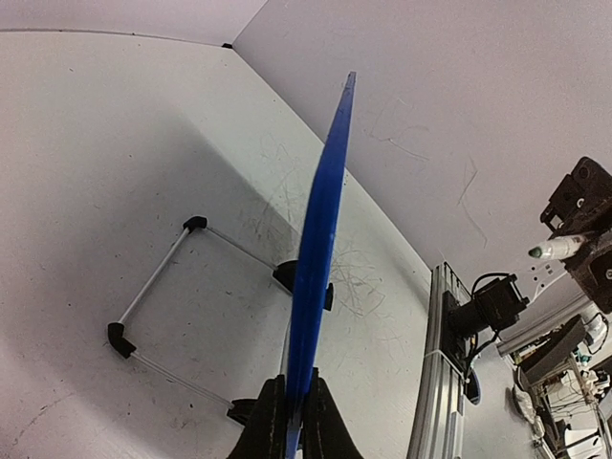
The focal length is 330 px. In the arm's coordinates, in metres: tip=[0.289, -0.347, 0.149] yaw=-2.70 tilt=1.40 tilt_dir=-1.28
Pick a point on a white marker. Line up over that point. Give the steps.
White marker: at (561, 248)
Going straight down, the gripper lands at: (152, 440)
Gap right in the image ≈ 0.072 m
Gap up in the image ≈ 0.037 m
Image right, in the arm's axes = (cos(yaw), sin(yaw)) = (cos(-2.70), sin(-2.70)) = (-0.904, -0.427)
Image up, in the arm's axes = (-sin(yaw), cos(yaw)) = (0.427, -0.904)
Move = gap right × image right + gap up × image up = 0.072 × (-0.904, -0.427) + 0.037 × (0.427, -0.904) = (-0.049, -0.064) m
Goal = tip + move = (0.289, -0.347) + (-0.049, -0.064) = (0.240, -0.411) m
Distance to move = √((-0.049)² + (-0.064)²) = 0.081 m
Lined up already (within 0.02 m)? 0.081 ≥ 0.02, so no
